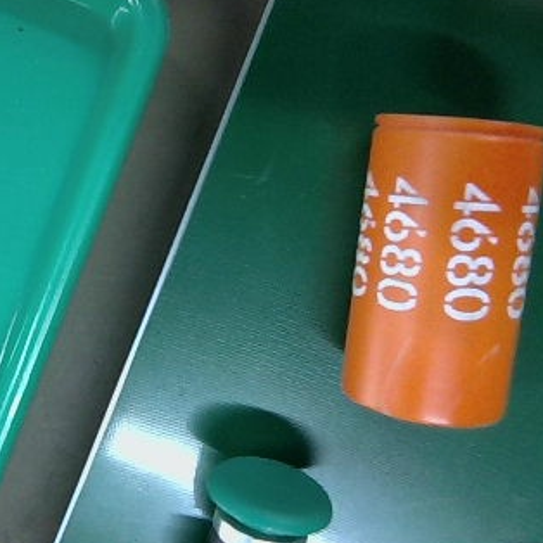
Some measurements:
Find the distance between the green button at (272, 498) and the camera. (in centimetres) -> Roughly 23.7 cm from the viewpoint.
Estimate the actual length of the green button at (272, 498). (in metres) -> It measures roughly 0.037 m.
